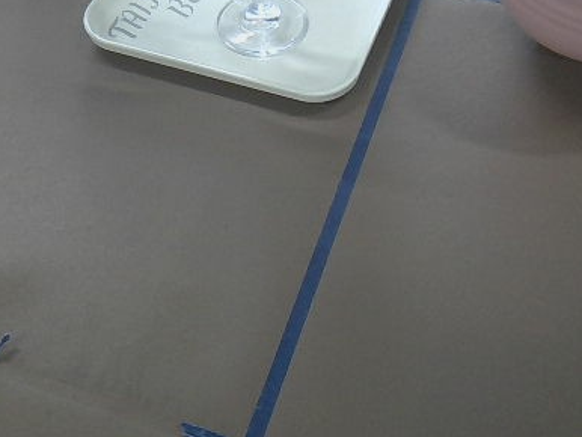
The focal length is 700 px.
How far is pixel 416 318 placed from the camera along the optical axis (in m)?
0.41

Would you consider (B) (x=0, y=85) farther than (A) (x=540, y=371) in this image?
Yes

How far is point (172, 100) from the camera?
0.52m

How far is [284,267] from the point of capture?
1.431 feet

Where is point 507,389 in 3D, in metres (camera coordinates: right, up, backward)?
(0.121, -0.096, -0.388)

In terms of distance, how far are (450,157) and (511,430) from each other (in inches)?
7.46

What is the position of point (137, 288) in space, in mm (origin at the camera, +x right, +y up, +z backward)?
(-95, -43, -430)

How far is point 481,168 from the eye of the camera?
0.48m

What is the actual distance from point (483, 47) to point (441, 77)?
45 mm

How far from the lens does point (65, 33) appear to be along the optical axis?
22.02 inches

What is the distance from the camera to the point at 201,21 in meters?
0.56

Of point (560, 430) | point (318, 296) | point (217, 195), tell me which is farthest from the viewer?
point (217, 195)

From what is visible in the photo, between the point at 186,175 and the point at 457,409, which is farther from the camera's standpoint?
the point at 186,175

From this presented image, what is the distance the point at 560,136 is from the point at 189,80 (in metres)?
0.27

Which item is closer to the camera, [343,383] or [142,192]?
[343,383]

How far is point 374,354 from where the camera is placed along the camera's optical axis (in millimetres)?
402

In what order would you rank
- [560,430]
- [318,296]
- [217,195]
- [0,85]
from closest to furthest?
1. [560,430]
2. [318,296]
3. [217,195]
4. [0,85]

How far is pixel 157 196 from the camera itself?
0.47m

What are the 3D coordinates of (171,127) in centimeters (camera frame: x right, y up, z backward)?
(-8.5, 6.4, -50.3)

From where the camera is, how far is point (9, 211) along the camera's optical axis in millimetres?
465

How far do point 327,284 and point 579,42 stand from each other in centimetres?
23.1

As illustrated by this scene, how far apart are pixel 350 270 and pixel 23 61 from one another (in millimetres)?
306

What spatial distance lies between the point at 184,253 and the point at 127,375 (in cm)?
8.6
